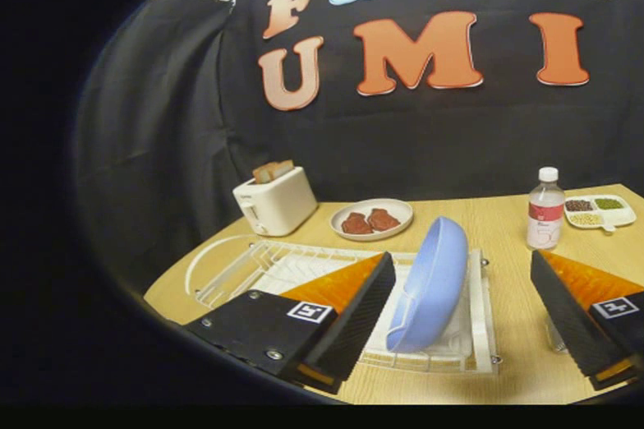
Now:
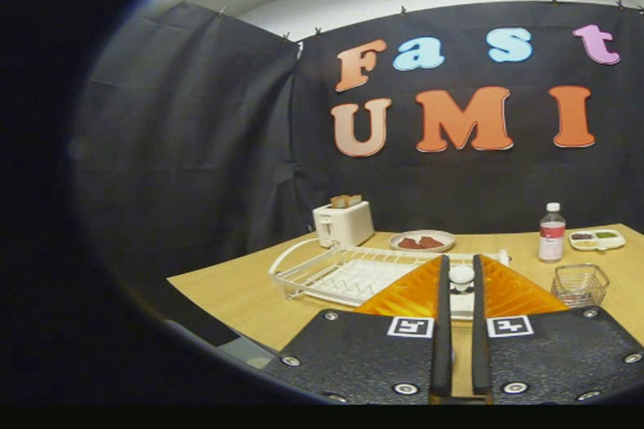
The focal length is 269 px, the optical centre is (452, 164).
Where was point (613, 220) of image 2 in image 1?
[612, 179]
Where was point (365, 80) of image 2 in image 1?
[295, 22]
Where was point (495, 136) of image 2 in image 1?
[459, 70]
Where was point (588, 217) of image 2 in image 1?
[584, 175]
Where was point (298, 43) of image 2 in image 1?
[231, 1]
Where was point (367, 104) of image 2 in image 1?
[296, 47]
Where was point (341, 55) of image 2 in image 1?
[271, 1]
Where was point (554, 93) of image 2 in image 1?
[536, 20]
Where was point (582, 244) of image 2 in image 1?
[582, 219]
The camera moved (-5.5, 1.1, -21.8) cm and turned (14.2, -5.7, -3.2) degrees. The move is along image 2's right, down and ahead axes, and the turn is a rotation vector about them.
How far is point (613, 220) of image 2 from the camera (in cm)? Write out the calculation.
In image 1: (612, 179)
Lens distortion: too large to triangulate
Depth ≈ 82.7 cm
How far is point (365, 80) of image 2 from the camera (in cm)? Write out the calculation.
In image 1: (295, 22)
Lens distortion: too large to triangulate
Depth ≈ 102.4 cm
